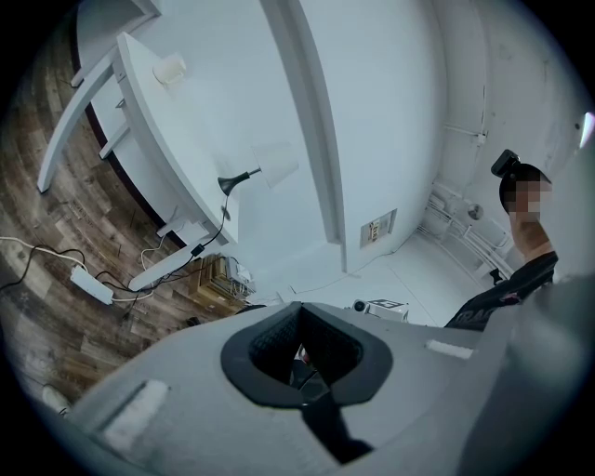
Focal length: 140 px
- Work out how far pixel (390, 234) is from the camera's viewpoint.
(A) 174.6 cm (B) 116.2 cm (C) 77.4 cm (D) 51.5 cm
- A
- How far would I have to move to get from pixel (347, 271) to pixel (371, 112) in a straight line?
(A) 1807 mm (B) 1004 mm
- A
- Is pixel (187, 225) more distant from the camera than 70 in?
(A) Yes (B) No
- B
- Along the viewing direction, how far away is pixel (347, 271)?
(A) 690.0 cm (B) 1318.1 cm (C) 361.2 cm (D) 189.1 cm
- D
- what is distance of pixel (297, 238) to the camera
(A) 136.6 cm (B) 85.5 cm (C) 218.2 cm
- A
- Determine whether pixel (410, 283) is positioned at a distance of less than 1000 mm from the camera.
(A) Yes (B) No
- B
